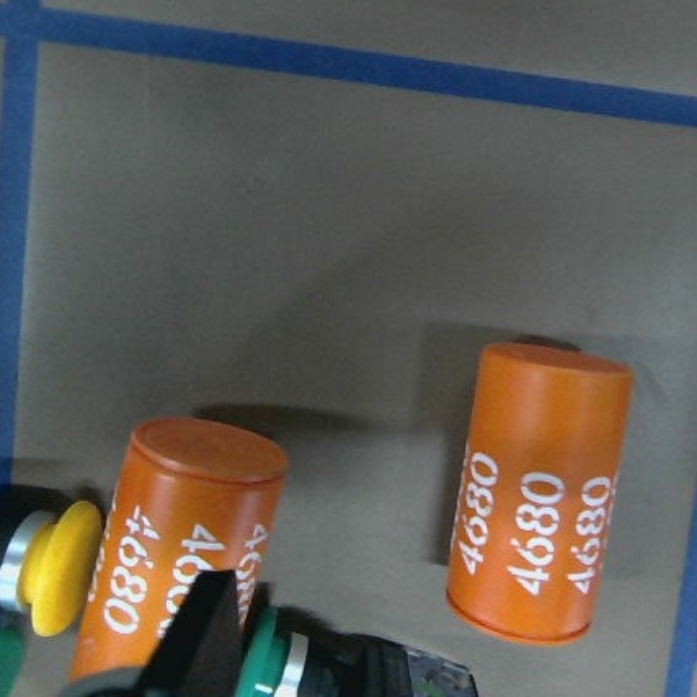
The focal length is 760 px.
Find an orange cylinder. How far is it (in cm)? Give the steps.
Pixel: (550, 407)
Edge pixels: (462, 483), (610, 506)
Span in pixels = √((610 - 462)² + (506 - 483)²) = 150 px
Real span ≈ 4.3 cm
Distance = focal length · real span / span in pixels = 760 · 4.3 / 150 = 21.8 cm
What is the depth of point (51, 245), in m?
0.23
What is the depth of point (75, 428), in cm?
23.9
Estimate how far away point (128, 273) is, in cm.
23.6
